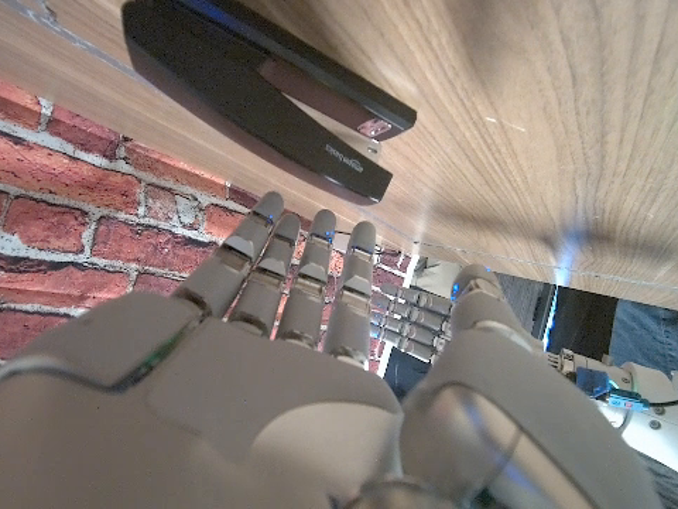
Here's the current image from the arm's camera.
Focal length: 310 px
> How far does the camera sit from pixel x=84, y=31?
about 0.210 metres
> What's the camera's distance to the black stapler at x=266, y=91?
about 0.162 metres
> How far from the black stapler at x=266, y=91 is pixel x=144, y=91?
about 0.194 metres
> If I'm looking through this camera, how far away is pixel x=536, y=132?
about 0.190 metres
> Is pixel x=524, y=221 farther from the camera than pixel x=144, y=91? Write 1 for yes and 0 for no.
1
